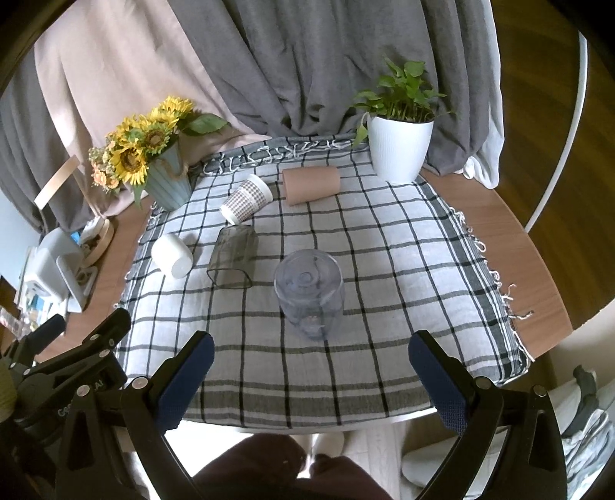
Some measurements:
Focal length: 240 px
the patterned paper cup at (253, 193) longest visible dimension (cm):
10
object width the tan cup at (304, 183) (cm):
6
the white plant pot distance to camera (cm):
39
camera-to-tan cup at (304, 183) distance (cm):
42
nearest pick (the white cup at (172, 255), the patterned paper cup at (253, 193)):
white cup
